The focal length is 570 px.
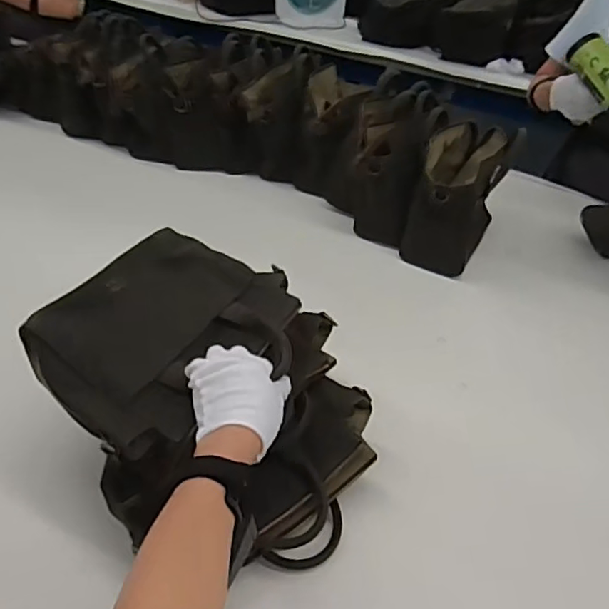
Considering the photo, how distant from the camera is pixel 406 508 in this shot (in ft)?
2.391

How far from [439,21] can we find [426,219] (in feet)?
6.014

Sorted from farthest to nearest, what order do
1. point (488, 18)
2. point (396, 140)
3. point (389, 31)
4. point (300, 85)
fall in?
point (389, 31)
point (488, 18)
point (300, 85)
point (396, 140)

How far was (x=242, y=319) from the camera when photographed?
67.4 centimetres

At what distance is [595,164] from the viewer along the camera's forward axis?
1.323 metres

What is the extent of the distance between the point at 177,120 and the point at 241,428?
956 mm

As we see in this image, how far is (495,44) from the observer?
2.381m

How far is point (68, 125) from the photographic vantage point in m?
1.421

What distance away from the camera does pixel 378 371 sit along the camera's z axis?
83.6 cm

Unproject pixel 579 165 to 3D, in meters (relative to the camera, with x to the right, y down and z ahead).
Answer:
(0.648, -0.329, 1.342)

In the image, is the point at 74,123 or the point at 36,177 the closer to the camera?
the point at 36,177

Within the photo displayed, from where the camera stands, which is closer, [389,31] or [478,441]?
[478,441]

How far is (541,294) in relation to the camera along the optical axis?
3.383 ft

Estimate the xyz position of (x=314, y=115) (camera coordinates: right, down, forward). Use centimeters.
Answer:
(2.1, -37.7, 113.3)

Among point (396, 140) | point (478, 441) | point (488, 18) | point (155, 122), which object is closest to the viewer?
point (478, 441)

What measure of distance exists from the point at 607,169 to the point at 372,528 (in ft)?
3.423

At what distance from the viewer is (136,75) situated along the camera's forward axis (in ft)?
4.058

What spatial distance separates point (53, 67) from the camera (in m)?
1.333

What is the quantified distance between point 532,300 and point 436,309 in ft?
0.637

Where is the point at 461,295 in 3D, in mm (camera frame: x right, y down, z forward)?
(275, -16, 996)

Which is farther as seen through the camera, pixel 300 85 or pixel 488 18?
pixel 488 18

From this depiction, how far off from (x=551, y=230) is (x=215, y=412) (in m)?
0.903

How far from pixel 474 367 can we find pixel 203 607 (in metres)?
0.629
